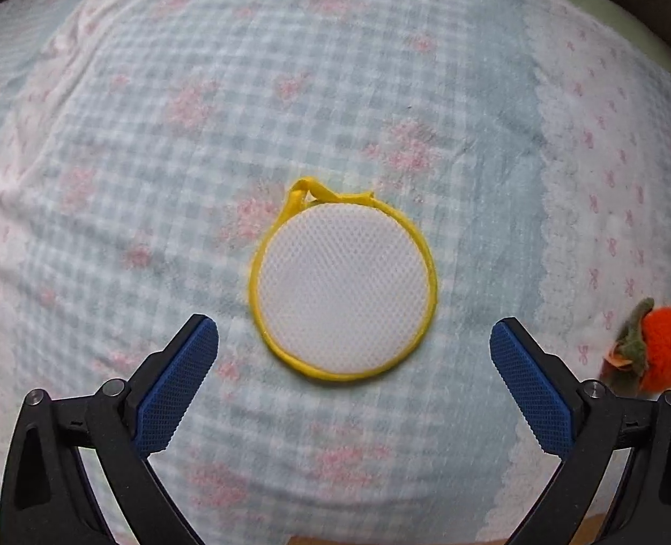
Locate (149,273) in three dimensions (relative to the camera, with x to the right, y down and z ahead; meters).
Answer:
(-0.125, 0.004, 0.200)

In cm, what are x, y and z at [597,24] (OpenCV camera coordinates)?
(31.5, -28.4, 21.5)

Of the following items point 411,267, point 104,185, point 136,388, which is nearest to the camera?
point 136,388

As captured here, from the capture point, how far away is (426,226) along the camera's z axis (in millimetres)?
204

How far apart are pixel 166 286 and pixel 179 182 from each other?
0.071m

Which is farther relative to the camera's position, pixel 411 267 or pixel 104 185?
pixel 104 185

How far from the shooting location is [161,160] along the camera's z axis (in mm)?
206

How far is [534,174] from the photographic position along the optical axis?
0.208 metres

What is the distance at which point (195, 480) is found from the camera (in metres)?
0.187

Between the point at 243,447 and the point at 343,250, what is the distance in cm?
14.4

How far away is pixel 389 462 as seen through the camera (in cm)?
19.1

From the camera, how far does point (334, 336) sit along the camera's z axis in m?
0.183

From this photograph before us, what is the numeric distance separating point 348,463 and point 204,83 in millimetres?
290

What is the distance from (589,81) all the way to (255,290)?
0.353m

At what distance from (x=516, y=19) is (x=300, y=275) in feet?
1.044

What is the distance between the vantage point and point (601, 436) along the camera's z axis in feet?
0.163

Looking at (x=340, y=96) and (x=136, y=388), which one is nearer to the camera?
(x=136, y=388)

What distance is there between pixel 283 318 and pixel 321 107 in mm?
144

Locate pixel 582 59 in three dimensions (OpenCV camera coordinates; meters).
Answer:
(0.255, -0.210, 0.215)

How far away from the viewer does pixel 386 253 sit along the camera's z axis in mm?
184

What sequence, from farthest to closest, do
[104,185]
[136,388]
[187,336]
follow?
[104,185]
[187,336]
[136,388]

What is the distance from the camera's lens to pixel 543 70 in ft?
0.704
